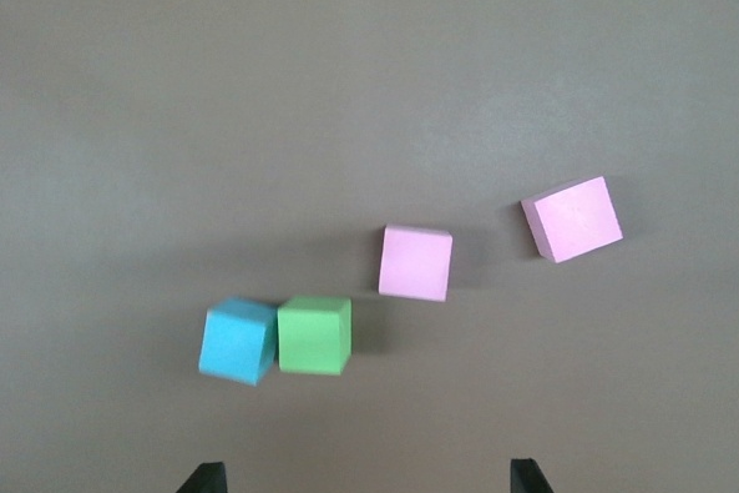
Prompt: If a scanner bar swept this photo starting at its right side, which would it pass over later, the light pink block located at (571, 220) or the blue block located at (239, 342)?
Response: the blue block

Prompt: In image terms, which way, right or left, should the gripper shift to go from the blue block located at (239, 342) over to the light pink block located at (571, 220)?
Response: right

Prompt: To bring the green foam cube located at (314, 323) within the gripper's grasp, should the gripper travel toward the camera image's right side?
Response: no

